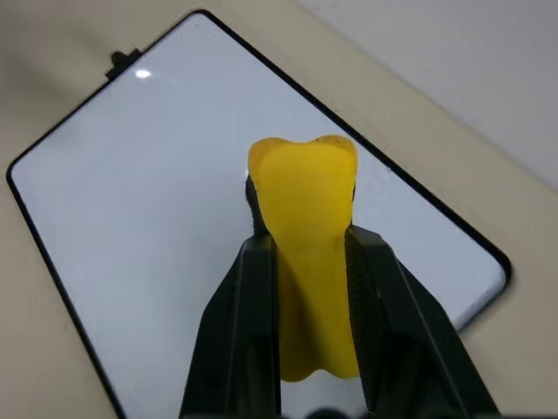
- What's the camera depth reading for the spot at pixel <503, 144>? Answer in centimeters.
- 20.2 cm
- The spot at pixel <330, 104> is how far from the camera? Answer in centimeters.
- 22.4 cm
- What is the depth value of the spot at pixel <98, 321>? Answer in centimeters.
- 20.8 cm
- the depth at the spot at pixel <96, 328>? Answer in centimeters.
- 20.7 cm
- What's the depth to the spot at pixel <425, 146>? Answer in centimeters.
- 20.7 cm
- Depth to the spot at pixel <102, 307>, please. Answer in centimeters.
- 21.1 cm
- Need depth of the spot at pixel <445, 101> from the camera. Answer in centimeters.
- 21.8 cm
